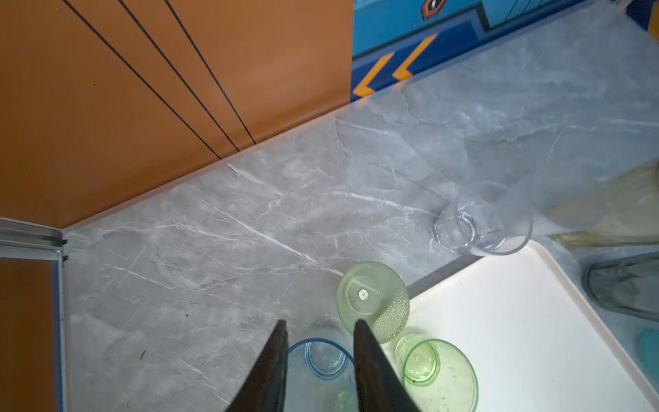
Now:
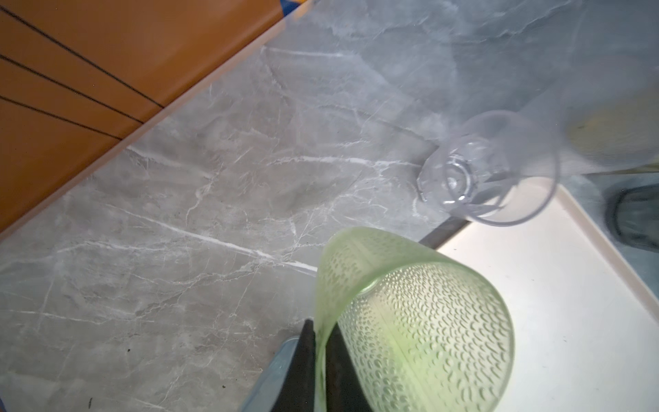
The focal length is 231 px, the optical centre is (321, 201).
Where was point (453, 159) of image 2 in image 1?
[462, 214]
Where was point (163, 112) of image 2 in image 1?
[255, 146]
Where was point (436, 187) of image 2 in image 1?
[449, 233]
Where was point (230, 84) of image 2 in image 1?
[308, 137]
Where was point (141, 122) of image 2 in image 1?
[238, 150]
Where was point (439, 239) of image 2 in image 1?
[448, 272]
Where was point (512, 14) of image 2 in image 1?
[507, 128]
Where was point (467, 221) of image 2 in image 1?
[471, 261]
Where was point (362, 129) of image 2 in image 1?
[396, 182]
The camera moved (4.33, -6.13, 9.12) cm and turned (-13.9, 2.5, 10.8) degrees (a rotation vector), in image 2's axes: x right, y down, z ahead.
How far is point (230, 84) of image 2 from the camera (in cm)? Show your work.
In image 1: (308, 137)
Lens distortion: small, but non-square pixels can throw off triangulation
Depth ≈ 29.1 cm
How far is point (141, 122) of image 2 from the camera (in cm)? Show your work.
In image 1: (238, 150)
Lens distortion: small
Without the rotation = (238, 150) rotated by (13.9, -2.5, -10.8) degrees = (205, 105)
Parallax in x = 205 − 141 = 64 px
Pixels from centre = 205 − 321 = -116 px
Depth = (focal length × move right − pixels from centre × move ahead) ÷ parallax = (231 × 4.33 − (-116) × 9.12) ÷ 64 = (1000.23 − (-1057.92)) ÷ 64 = 2058.15 ÷ 64 = 32.2 cm
